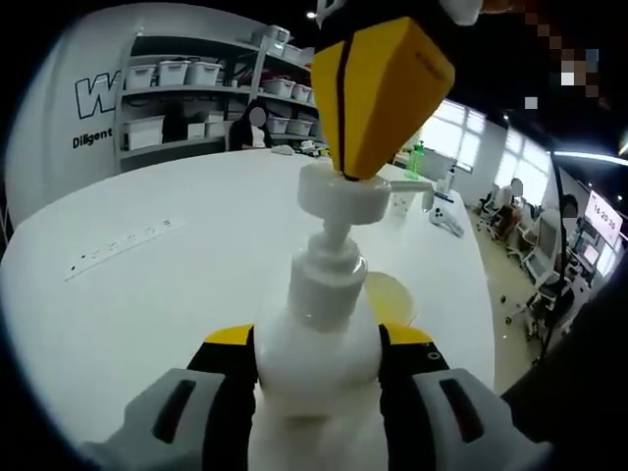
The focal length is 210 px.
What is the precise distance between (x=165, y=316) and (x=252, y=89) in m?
2.83

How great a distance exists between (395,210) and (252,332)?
582 mm

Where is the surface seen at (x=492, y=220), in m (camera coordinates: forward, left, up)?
(3.131, -3.512, 0.330)

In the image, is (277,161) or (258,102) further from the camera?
(258,102)

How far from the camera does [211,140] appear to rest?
2.19 metres

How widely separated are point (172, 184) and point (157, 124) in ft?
5.74

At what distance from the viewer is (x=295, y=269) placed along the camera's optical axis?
0.255ft

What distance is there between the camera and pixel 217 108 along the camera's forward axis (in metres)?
2.28

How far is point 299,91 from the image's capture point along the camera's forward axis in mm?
2867

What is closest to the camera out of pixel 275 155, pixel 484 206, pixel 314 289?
pixel 314 289

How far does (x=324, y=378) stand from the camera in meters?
0.07

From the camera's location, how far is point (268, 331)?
0.08 m

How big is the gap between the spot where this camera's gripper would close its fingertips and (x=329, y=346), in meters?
0.04

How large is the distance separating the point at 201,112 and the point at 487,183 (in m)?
5.92

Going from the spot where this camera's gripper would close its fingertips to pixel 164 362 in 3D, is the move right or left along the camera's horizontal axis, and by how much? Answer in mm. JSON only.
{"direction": "left", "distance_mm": 160}

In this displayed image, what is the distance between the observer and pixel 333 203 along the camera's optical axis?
6.2cm

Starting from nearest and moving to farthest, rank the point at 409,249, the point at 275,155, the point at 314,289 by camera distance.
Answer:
the point at 314,289
the point at 409,249
the point at 275,155

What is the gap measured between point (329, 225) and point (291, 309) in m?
0.04

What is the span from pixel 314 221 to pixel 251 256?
0.19 m

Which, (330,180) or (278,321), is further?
(278,321)

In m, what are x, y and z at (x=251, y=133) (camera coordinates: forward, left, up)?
(2.007, 0.745, 1.130)

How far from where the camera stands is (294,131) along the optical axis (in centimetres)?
360.2

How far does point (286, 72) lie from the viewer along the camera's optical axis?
8.573 feet

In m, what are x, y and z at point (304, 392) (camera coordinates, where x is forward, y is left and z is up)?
(0.075, 0.007, -0.071)

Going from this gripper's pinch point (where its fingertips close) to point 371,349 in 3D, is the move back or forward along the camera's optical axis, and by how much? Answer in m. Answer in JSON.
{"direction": "back", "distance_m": 0.039}

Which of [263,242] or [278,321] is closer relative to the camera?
[278,321]

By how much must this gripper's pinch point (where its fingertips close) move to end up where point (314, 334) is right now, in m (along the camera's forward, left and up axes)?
(-0.042, 0.000, 0.009)
